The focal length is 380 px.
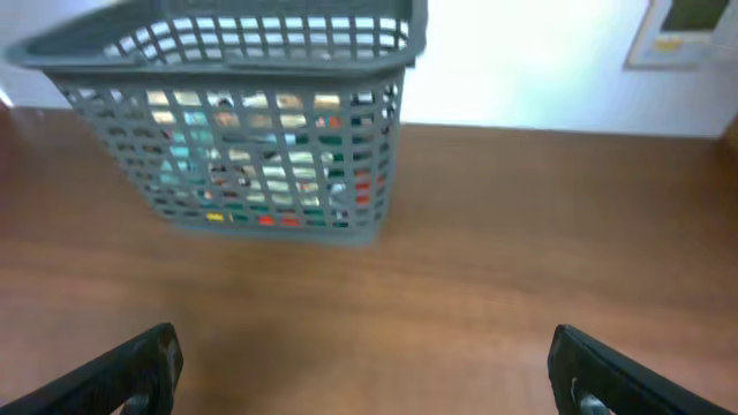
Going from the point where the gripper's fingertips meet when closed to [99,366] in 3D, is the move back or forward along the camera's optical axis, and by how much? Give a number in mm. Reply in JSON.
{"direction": "back", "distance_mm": 25}

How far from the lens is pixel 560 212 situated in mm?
579

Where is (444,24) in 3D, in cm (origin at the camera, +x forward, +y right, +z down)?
(66.4, 14.0, -32.4)

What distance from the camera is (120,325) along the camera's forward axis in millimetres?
453

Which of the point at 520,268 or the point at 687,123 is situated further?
the point at 687,123

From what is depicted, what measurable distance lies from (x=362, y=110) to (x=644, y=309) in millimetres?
412

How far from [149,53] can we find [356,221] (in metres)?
0.411

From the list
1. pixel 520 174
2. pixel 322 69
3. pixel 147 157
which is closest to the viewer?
pixel 322 69

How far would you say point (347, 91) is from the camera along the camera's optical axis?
0.338m

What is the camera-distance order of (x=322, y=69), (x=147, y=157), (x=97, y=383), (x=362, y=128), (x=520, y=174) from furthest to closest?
1. (x=520, y=174)
2. (x=147, y=157)
3. (x=362, y=128)
4. (x=322, y=69)
5. (x=97, y=383)

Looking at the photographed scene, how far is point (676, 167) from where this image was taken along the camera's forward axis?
0.656 meters

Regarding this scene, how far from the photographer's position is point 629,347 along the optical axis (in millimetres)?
411

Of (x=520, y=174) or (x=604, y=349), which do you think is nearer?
(x=604, y=349)

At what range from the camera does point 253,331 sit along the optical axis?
442 millimetres

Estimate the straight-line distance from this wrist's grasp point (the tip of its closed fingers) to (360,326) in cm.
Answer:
36.3

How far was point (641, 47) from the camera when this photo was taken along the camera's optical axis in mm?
633

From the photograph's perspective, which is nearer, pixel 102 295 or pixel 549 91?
pixel 102 295

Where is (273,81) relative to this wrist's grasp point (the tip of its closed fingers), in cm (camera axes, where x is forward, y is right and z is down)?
(23.9, -8.2, -14.7)

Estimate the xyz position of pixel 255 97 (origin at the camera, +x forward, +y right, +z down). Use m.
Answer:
(0.372, -0.110, -0.109)

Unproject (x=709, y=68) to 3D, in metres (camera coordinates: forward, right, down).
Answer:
(0.644, 0.597, -0.239)

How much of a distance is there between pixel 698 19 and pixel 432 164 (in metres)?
0.472

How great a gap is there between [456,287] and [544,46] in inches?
18.69

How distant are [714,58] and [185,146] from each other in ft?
2.763

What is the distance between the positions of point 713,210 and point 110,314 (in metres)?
0.872

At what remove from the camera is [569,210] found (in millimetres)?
581

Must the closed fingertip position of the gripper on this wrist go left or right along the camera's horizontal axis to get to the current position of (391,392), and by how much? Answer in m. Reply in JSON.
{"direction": "right", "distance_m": 0.027}

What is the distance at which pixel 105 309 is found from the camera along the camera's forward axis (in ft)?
1.549
